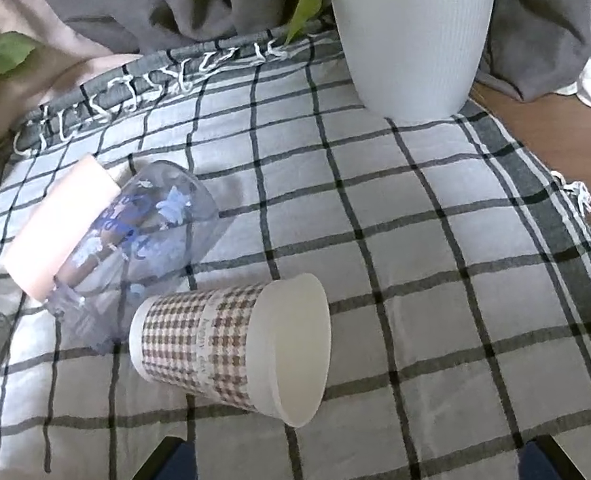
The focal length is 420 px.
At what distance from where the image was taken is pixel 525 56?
353 mm

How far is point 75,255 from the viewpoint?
22.9cm

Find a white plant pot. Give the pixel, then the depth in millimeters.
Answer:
(412,37), 287 millimeters

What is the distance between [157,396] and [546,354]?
0.755 ft

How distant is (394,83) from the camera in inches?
13.11

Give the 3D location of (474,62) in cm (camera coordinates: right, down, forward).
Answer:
(14.7, -16.3, 32.0)

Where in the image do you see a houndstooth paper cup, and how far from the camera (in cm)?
[232, 345], 17.3 cm

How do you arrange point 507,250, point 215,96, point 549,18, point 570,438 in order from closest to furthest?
1. point 570,438
2. point 507,250
3. point 549,18
4. point 215,96

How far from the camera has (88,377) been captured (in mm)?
249

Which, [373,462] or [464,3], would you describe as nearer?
[373,462]

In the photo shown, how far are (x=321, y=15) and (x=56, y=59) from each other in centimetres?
34.4

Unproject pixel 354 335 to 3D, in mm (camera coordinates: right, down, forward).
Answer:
(33, 54, 232)

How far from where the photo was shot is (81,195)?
27.9 centimetres

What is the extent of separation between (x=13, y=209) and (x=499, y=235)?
0.50 metres

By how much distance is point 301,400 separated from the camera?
7.18 inches

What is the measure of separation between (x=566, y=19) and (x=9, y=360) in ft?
1.86

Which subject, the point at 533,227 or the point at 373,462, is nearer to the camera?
the point at 373,462

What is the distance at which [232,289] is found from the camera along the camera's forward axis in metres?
0.20

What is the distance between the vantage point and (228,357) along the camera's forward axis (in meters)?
0.17
